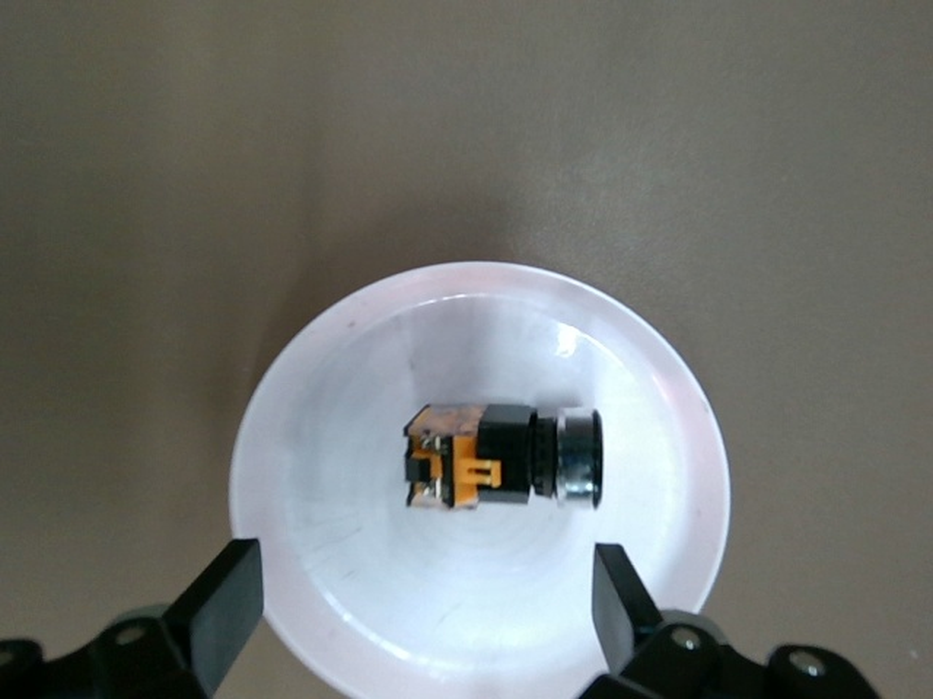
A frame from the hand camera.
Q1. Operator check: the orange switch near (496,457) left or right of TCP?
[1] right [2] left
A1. [1]

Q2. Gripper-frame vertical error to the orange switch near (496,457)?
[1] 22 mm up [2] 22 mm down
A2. [1]

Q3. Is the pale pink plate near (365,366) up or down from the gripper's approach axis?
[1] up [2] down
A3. [1]

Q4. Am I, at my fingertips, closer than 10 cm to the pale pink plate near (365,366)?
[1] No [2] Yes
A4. [2]

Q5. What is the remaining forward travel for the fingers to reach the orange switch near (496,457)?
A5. 26 mm

